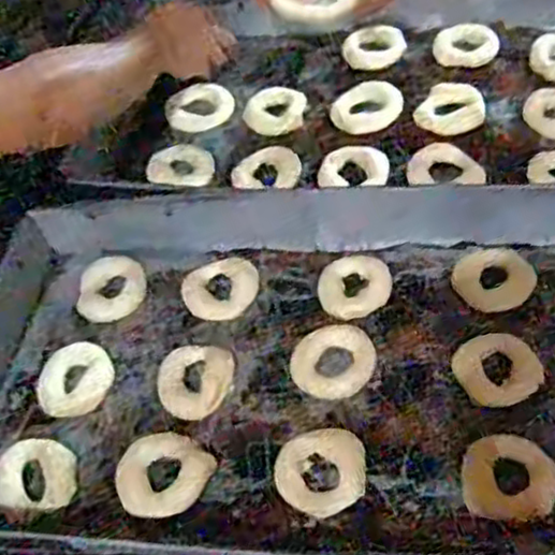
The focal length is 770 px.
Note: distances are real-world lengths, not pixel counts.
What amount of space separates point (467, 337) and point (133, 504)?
33.1cm

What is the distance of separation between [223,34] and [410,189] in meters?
0.40

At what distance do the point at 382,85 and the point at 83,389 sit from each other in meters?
0.51

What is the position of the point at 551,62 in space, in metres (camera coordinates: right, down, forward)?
(0.345, -0.270, 0.948)

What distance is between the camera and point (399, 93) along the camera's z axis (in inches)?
37.44

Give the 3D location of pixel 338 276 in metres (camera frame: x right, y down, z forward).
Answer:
(0.064, 0.000, 0.785)

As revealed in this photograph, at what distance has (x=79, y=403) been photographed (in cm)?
77.9

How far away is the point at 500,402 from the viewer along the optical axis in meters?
0.65

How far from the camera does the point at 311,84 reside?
3.464 ft

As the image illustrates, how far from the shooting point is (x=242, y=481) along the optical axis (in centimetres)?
66.4

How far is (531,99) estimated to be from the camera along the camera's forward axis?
36.02 inches

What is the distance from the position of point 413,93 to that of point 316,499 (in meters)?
0.55

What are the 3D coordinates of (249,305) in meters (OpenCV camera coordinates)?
(-0.025, 0.030, 0.801)

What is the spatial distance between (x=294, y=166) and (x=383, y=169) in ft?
0.35

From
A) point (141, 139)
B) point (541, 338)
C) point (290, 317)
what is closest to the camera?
point (541, 338)

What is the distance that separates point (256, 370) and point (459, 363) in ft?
0.63

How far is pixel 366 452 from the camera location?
65.2cm

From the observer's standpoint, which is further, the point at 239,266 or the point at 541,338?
the point at 239,266

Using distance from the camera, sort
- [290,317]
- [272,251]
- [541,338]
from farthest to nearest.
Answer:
[272,251]
[290,317]
[541,338]

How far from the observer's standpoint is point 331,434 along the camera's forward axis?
671 mm

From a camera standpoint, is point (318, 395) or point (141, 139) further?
point (141, 139)

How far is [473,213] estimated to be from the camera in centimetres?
78.8

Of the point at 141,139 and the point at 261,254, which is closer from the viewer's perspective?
the point at 261,254
